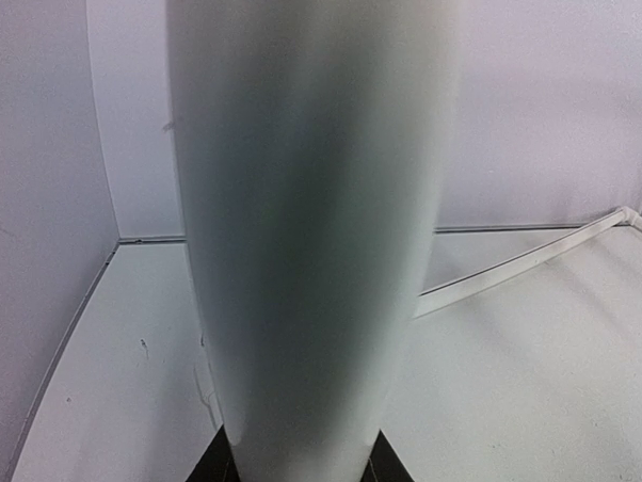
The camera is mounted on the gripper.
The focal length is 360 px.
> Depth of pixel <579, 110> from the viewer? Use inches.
From the lens, pixel <579, 110> is about 20.6 inches away.
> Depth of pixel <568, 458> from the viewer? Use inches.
From the lens, pixel <568, 458> is about 8.8 inches away.
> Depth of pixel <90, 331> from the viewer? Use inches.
From the lens, pixel <90, 331> is about 13.0 inches away.
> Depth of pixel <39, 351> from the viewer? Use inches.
From the lens, pixel <39, 351> is about 11.0 inches away.
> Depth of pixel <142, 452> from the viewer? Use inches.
From the lens, pixel <142, 452> is about 8.9 inches away.
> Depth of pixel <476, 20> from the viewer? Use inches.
From the lens, pixel <476, 20> is about 17.0 inches away.
